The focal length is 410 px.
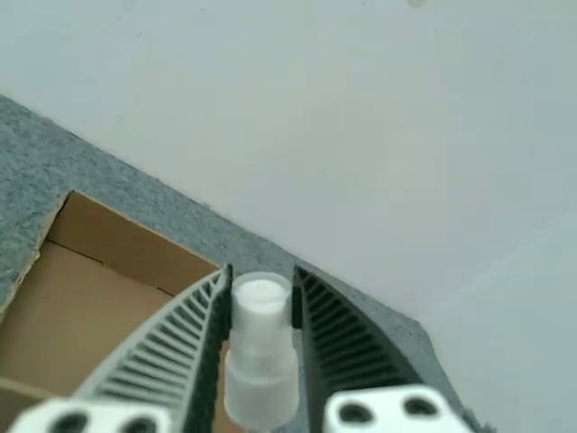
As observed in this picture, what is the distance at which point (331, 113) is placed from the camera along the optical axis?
0.549m

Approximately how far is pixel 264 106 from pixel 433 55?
22.1 centimetres

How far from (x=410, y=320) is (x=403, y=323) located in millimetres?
41

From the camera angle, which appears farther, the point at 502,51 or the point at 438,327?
the point at 438,327

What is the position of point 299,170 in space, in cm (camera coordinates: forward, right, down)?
(61.7, 1.9, -7.6)

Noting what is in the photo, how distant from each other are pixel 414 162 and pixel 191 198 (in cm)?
34.2

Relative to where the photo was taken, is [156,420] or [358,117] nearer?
[156,420]

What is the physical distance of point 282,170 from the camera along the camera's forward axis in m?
0.615

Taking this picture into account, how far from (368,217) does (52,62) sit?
49.5 cm

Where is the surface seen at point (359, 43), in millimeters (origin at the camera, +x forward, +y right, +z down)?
(489, 87, -211)

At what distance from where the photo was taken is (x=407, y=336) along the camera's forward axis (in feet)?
2.602

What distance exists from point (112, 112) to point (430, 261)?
0.599 metres

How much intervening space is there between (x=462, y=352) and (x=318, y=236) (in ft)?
1.259

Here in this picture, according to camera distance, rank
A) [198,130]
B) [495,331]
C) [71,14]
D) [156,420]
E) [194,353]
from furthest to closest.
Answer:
[495,331] > [198,130] > [71,14] > [194,353] > [156,420]

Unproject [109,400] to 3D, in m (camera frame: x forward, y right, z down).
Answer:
(0.077, -0.034, 0.034)

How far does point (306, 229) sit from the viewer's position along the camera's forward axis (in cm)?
69.1

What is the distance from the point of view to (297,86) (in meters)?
0.519

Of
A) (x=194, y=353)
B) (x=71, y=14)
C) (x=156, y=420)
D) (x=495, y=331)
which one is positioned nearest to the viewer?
(x=156, y=420)

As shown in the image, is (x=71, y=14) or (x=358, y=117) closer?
(x=71, y=14)

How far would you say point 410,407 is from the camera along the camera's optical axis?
3.00 inches

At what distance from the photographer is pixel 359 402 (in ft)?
0.246

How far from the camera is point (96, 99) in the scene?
1.640ft

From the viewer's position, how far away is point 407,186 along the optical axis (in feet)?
2.143
